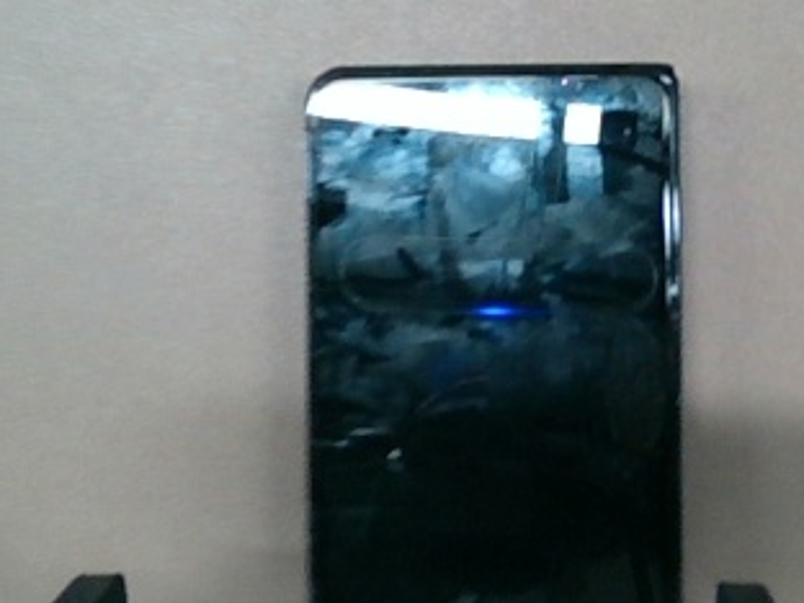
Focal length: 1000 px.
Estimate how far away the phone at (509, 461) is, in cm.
19.4
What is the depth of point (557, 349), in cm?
19.2
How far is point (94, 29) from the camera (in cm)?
20.5
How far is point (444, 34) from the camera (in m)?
0.204
